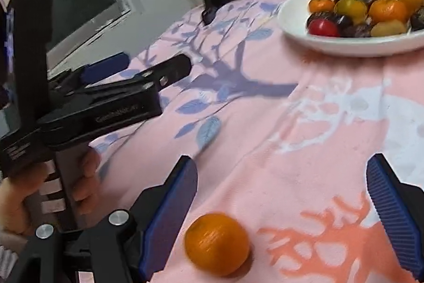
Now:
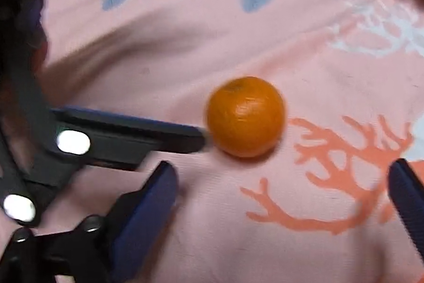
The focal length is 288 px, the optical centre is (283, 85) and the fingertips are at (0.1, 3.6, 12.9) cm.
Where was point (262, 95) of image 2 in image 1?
[216, 226]
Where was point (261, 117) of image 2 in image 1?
[220, 243]
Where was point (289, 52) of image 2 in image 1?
[241, 176]
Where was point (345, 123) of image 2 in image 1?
[304, 217]
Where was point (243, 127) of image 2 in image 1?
[210, 255]
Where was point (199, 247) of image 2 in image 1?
out of view
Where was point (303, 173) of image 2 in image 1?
[278, 270]
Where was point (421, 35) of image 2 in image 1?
[358, 98]
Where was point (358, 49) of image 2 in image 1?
[302, 143]
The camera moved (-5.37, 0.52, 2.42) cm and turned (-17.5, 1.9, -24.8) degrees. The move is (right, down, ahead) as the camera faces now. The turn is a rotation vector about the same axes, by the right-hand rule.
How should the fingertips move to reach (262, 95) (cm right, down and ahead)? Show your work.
Match in image 1: (216, 226)
Lens distortion: too large to triangulate
Depth ≈ 13.4 cm
Right of the camera = (x - centre x) · depth / focal length = (262 - 283) · 13.4 / 288 = -1.0 cm
Down from the camera = (y - centre y) · depth / focal length = (95 - 85) · 13.4 / 288 = 0.5 cm
From the fingertips = (right, down, depth) - fingertips = (-1.0, 0.5, 13.4) - (0.1, 3.6, 12.9) = (-1.1, -3.1, 0.5) cm
Would the fingertips close on that exact spot? no
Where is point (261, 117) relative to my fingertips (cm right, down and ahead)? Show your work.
Match in image 1: (220, 243)
Lens distortion: too large to triangulate
Depth ≈ 12.9 cm
Right of the camera = (x - centre x) · depth / focal length = (261 - 283) · 12.9 / 288 = -1.0 cm
Down from the camera = (y - centre y) · depth / focal length = (117 - 85) · 12.9 / 288 = 1.4 cm
From the fingertips = (right, down, depth) - fingertips = (-1.0, 1.4, 12.9) - (0.1, 3.6, 12.9) = (-1.1, -2.2, 0.0) cm
Would the fingertips close on that exact spot? no
